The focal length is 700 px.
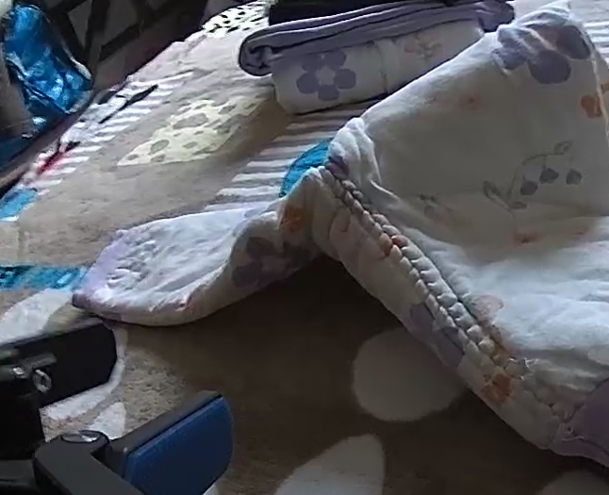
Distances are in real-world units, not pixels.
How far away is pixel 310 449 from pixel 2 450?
216 millimetres

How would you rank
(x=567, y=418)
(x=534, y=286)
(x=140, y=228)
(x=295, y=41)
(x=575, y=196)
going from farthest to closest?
(x=295, y=41) → (x=140, y=228) → (x=575, y=196) → (x=534, y=286) → (x=567, y=418)

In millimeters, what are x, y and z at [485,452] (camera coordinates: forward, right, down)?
(296, 78, 92)

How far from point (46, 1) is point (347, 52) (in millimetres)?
1150

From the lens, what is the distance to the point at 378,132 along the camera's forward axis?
36.3cm

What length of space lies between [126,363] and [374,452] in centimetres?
19.6

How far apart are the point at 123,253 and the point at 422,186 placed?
27.7 cm

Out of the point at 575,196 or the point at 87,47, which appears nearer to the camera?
the point at 575,196

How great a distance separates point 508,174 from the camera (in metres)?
0.346

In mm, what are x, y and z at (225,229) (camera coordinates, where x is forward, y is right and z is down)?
(501, -57, -13)

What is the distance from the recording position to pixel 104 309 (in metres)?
0.488

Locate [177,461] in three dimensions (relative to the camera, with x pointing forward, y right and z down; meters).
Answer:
(0.114, -0.022, 0.036)

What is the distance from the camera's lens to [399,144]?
35.5cm

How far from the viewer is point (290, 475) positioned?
33.0cm

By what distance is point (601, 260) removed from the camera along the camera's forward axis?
1.002ft

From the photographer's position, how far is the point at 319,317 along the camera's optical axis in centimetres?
41.0

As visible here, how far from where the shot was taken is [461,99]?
347mm

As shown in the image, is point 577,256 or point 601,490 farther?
point 577,256

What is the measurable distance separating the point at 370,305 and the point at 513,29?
174 mm

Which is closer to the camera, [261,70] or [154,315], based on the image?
[154,315]

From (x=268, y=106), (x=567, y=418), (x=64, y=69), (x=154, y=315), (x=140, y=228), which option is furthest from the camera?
(x=64, y=69)

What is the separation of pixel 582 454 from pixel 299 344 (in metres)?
0.186

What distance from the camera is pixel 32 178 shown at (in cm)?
90.3
